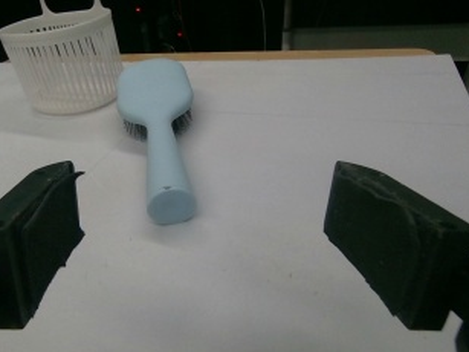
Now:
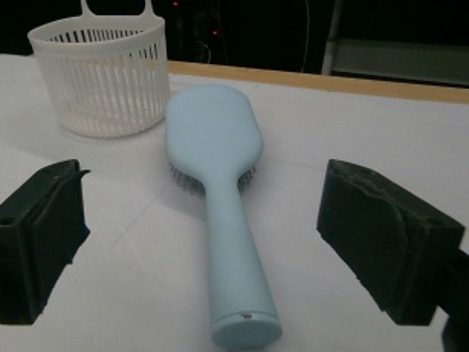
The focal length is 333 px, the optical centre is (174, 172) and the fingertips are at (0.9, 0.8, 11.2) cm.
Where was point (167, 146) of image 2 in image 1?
[118, 106]
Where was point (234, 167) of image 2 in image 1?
[168, 111]
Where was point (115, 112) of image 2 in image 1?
[79, 95]
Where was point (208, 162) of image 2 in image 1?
[148, 110]
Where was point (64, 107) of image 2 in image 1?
[36, 96]
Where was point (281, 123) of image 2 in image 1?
[217, 86]
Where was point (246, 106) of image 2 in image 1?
[181, 70]
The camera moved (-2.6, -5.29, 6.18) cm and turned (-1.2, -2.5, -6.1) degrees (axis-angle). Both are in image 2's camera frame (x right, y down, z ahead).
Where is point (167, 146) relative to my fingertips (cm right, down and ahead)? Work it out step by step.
Same point in image 1: (118, 106)
Lens distortion: small
Without the rotation = (118, 106) rotated by (1.2, 2.5, 6.1) degrees = (140, 94)
Shift in y = 94 - 146 = -52 px
Pixels from centre = 94 - 172 = -78 px
Depth = (focal length · move down - pixels from centre · move ahead) / shift = (333 · (-5.29) - (-78) · 6.18) / (-52) = (-1761.57 - (-482.04)) / (-52) = -1279.53 / (-52) = 24.6 cm
Right of the camera = (x - centre x) · depth / focal length = (167 - 174) · 24.6 / 333 = -0.5 cm
Down from the camera = (y - centre y) · depth / focal length = (146 - 172) · 24.6 / 333 = -1.9 cm
Offset = (right, down, depth) - fingertips = (-0.5, -1.9, 24.6) - (0.9, 0.8, 11.2) = (-1.4, -2.7, 13.4) cm
Between the fingers? no
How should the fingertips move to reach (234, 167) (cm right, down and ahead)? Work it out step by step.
Same point in image 1: (168, 111)
Lens distortion: small
Without the rotation = (168, 111) rotated by (1.2, 2.5, 6.1) degrees = (189, 104)
Shift in y = 104 - 167 = -63 px
Pixels from centre = 104 - 172 = -68 px
Depth = (focal length · move down - pixels from centre · move ahead) / shift = (333 · (-5.29) - (-68) · 6.18) / (-63) = (-1761.57 - (-420.24)) / (-63) = -1341.33 / (-63) = 21.3 cm
Right of the camera = (x - centre x) · depth / focal length = (234 - 174) · 21.3 / 333 = 3.8 cm
Down from the camera = (y - centre y) · depth / focal length = (167 - 172) · 21.3 / 333 = -0.3 cm
Offset = (right, down, depth) - fingertips = (3.8, -0.3, 21.3) - (0.9, 0.8, 11.2) = (2.9, -1.1, 10.1) cm
Between the fingers? no
